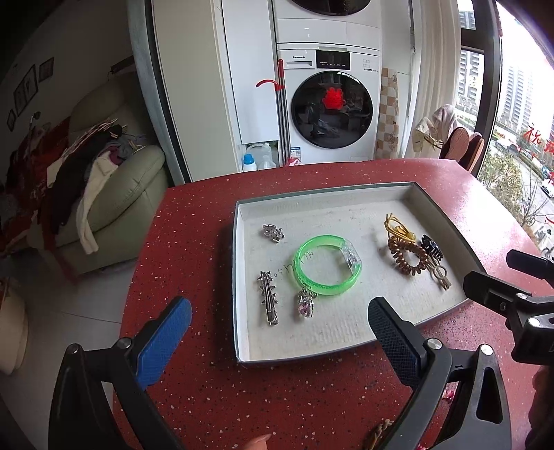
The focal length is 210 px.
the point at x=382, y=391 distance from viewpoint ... 0.139m
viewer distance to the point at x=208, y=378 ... 0.164m
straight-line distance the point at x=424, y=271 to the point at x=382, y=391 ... 0.151m
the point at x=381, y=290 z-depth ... 0.210m
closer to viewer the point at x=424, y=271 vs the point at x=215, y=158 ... the point at x=424, y=271
